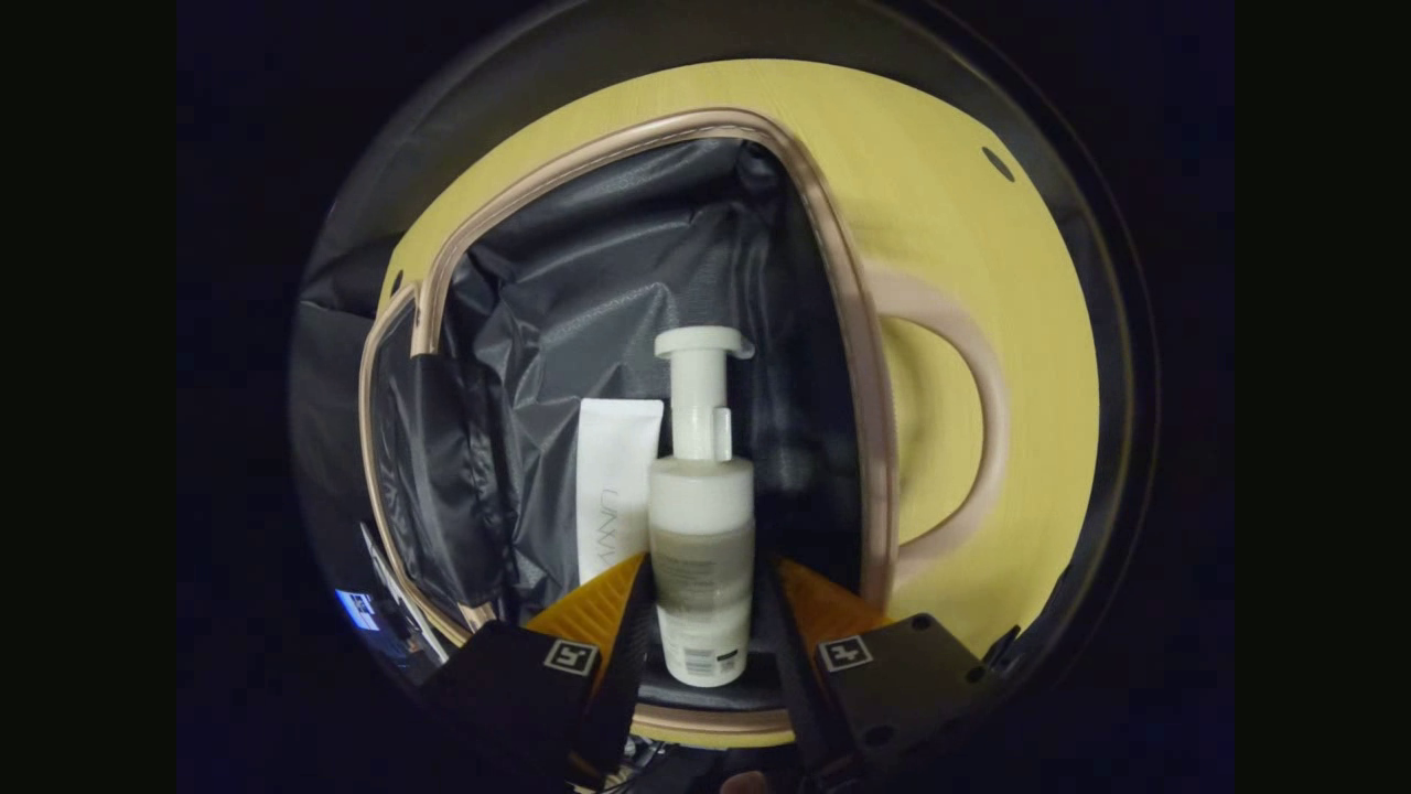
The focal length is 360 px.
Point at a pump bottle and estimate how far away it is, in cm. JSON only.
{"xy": [699, 518], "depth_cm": 11.4}
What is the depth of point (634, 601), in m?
0.10
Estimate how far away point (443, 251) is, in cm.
17.4
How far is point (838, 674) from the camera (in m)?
0.06
